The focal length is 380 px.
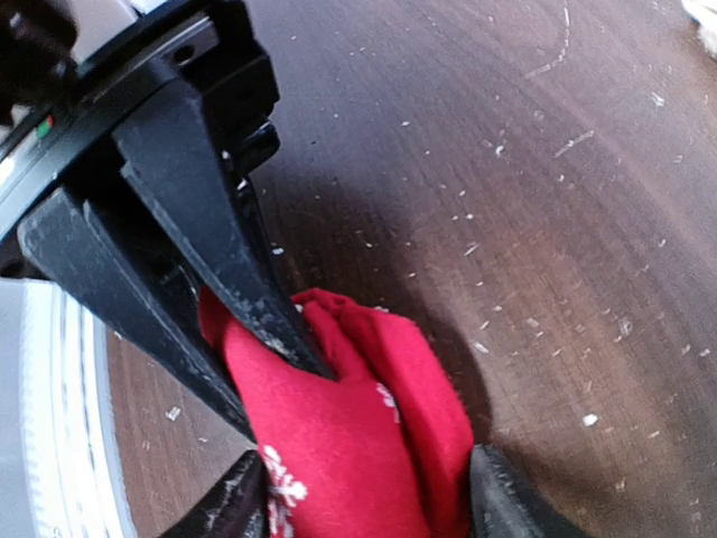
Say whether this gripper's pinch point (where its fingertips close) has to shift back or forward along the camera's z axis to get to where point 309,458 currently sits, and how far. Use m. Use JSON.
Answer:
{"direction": "back", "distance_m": 0.020}

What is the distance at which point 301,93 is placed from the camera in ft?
0.58

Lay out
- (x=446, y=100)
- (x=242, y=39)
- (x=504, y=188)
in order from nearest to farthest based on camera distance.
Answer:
(x=242, y=39), (x=504, y=188), (x=446, y=100)

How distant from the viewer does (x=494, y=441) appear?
9.6 centimetres

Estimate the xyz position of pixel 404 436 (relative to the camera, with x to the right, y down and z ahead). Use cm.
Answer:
(1.0, 4.3, 8.9)

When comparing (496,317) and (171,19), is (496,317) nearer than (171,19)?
No

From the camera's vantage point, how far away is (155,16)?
71mm

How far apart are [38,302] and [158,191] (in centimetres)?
27.4

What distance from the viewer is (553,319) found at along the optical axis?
100mm

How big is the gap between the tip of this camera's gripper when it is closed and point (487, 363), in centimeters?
4.5

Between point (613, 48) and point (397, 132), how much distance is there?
0.10 m

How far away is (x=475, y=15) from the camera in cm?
15.2

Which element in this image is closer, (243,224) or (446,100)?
(243,224)

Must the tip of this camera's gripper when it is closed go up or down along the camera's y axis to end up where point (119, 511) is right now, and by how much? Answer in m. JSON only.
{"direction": "down", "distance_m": 0.069}

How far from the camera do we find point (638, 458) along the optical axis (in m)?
0.08

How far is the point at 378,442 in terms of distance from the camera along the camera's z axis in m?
0.08

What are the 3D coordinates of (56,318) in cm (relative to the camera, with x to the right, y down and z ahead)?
(-21.7, 3.7, 20.7)

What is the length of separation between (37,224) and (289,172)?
0.359 feet

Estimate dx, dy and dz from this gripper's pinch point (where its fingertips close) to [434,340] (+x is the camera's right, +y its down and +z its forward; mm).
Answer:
(20, -32, 20)

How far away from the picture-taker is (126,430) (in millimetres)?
150

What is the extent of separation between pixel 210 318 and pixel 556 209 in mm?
105

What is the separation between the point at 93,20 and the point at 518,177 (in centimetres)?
14.5

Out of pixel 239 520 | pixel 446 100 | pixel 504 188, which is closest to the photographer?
pixel 239 520

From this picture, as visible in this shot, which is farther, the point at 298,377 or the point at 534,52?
the point at 534,52

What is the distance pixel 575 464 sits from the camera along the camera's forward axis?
0.08 metres

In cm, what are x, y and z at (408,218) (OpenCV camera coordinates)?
(1.5, -1.6, 13.0)

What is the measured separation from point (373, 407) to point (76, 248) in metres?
0.08
